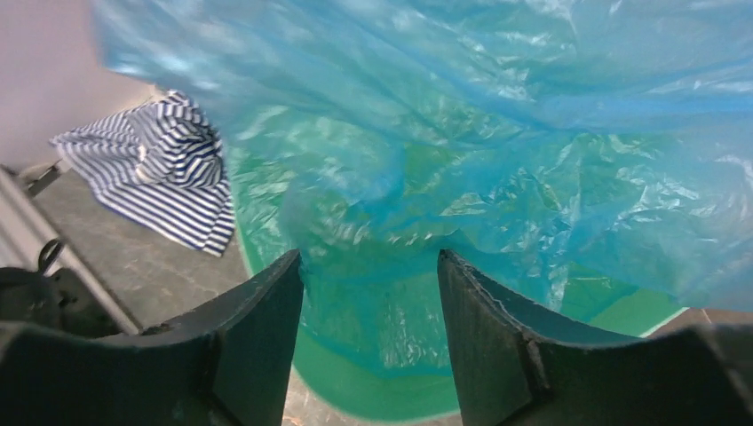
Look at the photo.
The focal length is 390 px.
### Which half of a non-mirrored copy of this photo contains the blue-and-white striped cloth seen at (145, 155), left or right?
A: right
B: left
B

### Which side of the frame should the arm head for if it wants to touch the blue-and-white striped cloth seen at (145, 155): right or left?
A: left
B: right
A

